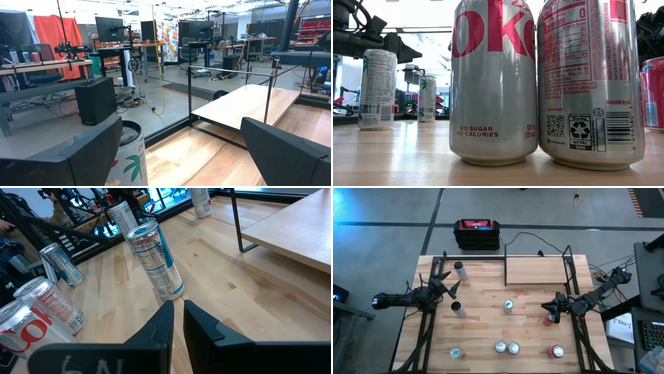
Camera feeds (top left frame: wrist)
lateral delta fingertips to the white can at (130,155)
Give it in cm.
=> Left 4.8 centimeters.
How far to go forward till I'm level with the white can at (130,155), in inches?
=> 1.6 inches.
